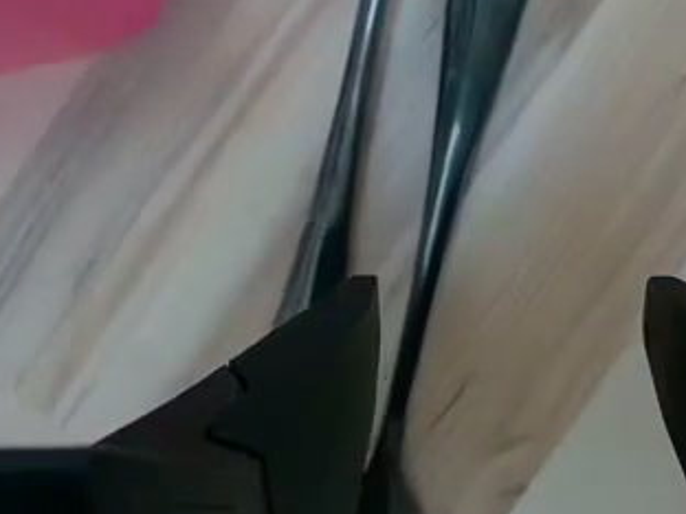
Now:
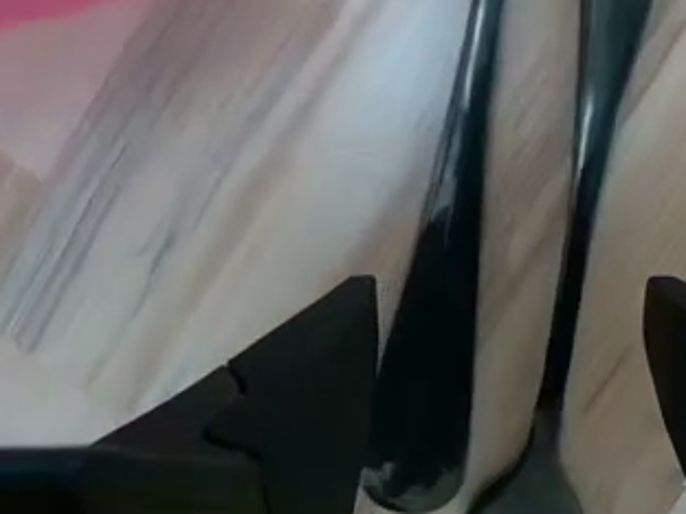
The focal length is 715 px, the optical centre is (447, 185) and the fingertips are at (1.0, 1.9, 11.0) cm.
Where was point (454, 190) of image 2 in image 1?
[324, 230]
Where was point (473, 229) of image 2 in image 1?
[340, 267]
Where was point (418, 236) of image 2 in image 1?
[292, 270]
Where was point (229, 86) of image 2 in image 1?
[150, 134]
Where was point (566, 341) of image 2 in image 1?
[409, 368]
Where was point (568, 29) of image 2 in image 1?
[430, 94]
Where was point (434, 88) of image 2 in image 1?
[315, 142]
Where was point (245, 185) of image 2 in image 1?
[156, 220]
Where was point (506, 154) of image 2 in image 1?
[372, 202]
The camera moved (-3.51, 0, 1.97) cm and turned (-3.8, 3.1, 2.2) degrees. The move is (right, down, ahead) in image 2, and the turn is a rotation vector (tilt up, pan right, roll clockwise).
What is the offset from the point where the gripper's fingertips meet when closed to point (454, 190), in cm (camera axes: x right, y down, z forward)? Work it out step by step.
Match in image 1: (324, 230)
Lens distortion: small
With the camera's turn undone = (324, 230) rotated by (3.8, -3.1, -2.2) degrees = (285, 188)
Parallax in x = 285 − 454 = -169 px
Pixels from centre = 285 − 447 = -162 px
Depth = (focal length × move right − pixels from centre × move ahead) / parallax = (715 × (-3.51) − (-162) × 1.97) / (-169) = (-2509.65 − (-319.14)) / (-169) = -2190.51 / (-169) = 13.0 cm
Right of the camera = (x − centre x) × depth / focal length = (454 − 447) × 13.0 / 715 = 0.1 cm
Down from the camera = (y − centre y) × depth / focal length = (190 − 185) × 13.0 / 715 = 0.1 cm
From the fingertips = (right, down, depth) − fingertips = (0.1, 0.1, 13.0) − (1.0, 1.9, 11.0) = (-0.9, -1.8, 2.0) cm
If I closed now, would that point be between the fingertips? no
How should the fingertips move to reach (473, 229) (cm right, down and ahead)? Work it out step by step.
Match in image 1: (340, 267)
Lens distortion: small
With the camera's turn undone = (340, 267) rotated by (3.8, -3.1, -2.2) degrees = (303, 225)
Parallax in x = 303 − 473 = -170 px
Pixels from centre = 303 − 447 = -144 px
Depth = (focal length × move right − pixels from centre × move ahead) / parallax = (715 × (-3.51) − (-144) × 1.97) / (-170) = (-2509.65 − (-283.68)) / (-170) = -2225.97 / (-170) = 13.1 cm
Right of the camera = (x − centre x) × depth / focal length = (473 − 447) × 13.1 / 715 = 0.5 cm
Down from the camera = (y − centre y) × depth / focal length = (229 − 185) × 13.1 / 715 = 0.8 cm
From the fingertips = (right, down, depth) − fingertips = (0.5, 0.8, 13.1) − (1.0, 1.9, 11.0) = (-0.5, -1.1, 2.1) cm
If I closed now, would that point be between the fingertips? no
